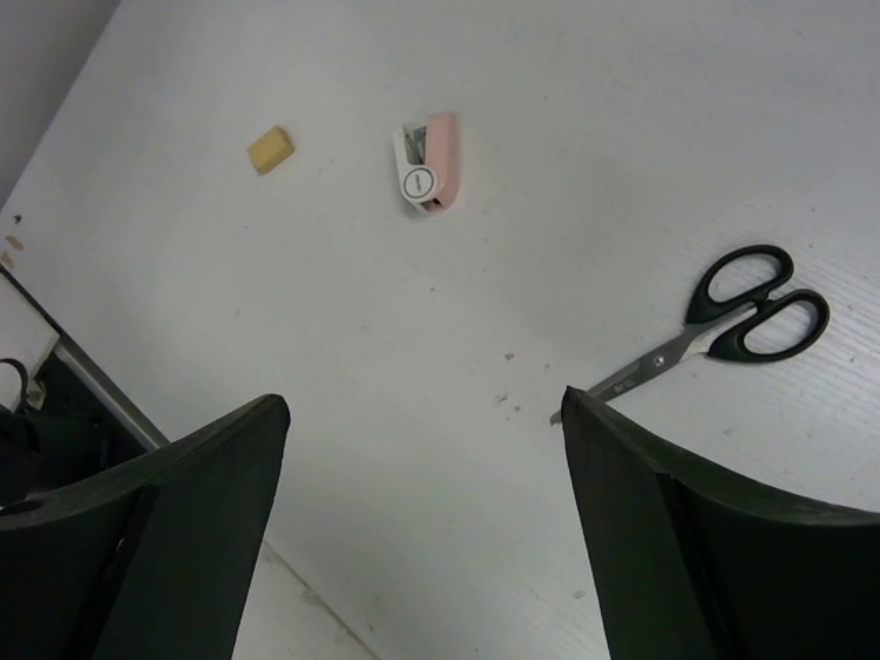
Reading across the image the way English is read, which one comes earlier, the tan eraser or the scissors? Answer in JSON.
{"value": "the tan eraser"}

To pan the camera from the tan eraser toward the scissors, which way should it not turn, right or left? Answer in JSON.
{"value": "left"}

